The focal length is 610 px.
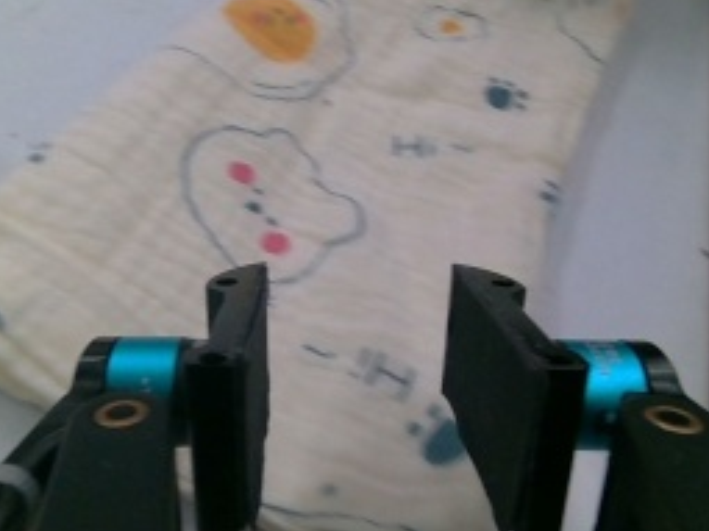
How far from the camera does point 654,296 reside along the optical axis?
7.50 inches

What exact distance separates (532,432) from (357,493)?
0.07 metres

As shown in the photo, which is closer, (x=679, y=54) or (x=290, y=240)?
(x=290, y=240)

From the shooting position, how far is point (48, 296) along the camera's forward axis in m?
0.14

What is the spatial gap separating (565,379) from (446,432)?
0.258ft

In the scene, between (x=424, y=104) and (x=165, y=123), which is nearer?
(x=165, y=123)

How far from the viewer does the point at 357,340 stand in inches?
6.38

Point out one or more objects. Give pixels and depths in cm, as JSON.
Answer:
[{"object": "cloth", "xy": [296, 162], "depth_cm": 20.4}]

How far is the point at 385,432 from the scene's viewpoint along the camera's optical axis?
0.15m

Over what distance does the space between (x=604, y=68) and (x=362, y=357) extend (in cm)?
19.1

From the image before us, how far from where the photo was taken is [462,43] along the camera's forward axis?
0.27 metres

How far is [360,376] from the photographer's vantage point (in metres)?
0.15

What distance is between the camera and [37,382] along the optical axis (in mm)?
129

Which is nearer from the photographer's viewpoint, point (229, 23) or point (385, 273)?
point (385, 273)

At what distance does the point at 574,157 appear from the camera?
0.753 ft

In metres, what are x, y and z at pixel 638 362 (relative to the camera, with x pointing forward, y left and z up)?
(0.082, -0.037, -0.013)

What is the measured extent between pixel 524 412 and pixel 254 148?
14.8 cm

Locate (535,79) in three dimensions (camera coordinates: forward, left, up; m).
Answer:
(0.259, -0.074, 0.077)
